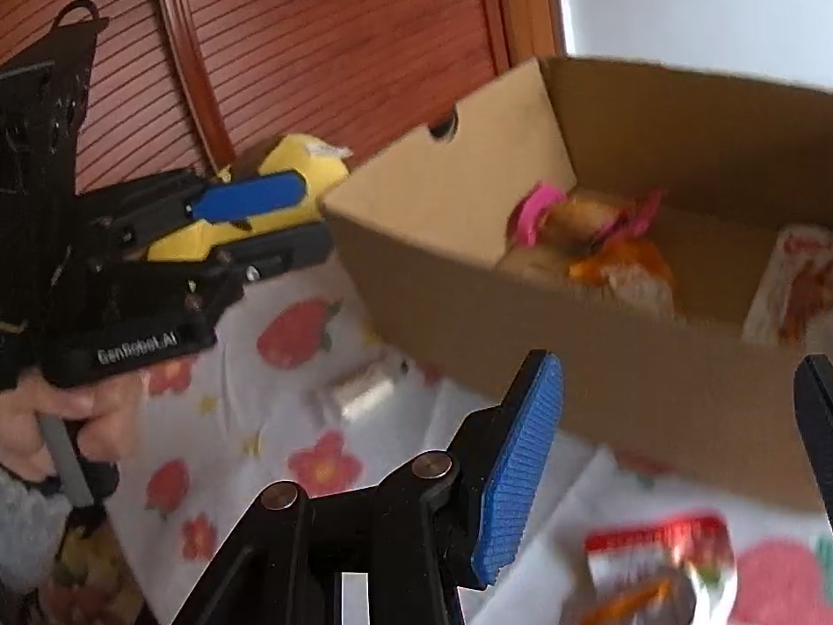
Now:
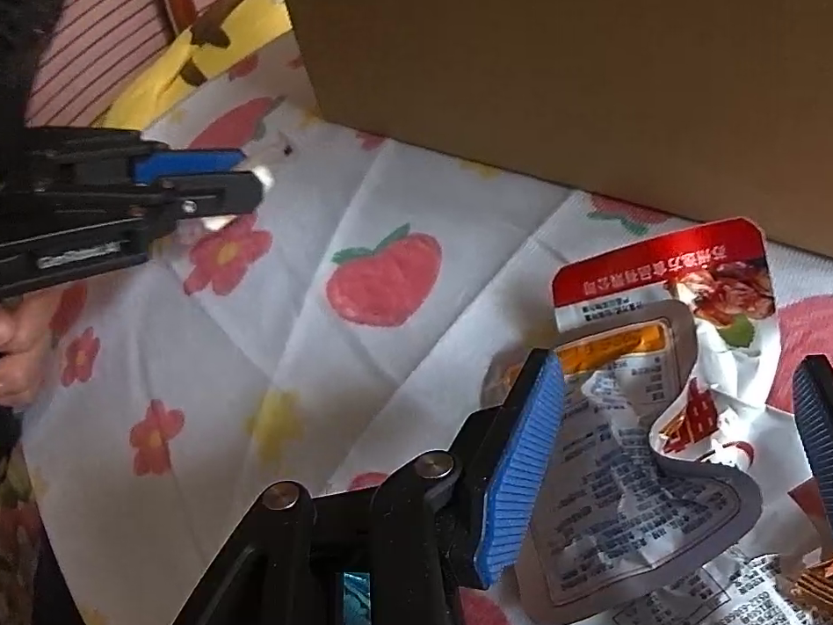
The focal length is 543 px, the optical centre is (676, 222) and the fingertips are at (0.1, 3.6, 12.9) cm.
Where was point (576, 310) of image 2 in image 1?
[604, 558]
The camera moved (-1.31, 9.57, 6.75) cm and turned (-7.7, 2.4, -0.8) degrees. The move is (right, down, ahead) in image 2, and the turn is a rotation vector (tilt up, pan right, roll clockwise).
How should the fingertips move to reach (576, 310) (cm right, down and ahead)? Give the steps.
Match in image 1: (604, 558)
Lens distortion: too large to triangulate
Depth ≈ 16.0 cm
Right of the camera = (x - centre x) × depth / focal length = (576 - 676) × 16.0 / 543 = -2.9 cm
Down from the camera = (y - centre y) × depth / focal length = (310 - 222) × 16.0 / 543 = 2.6 cm
Offset = (right, down, depth) - fingertips = (-2.9, 2.6, 16.0) - (0.1, 3.6, 12.9) = (-3.0, -1.0, 3.1) cm
If I closed now, would that point be between the fingertips? no
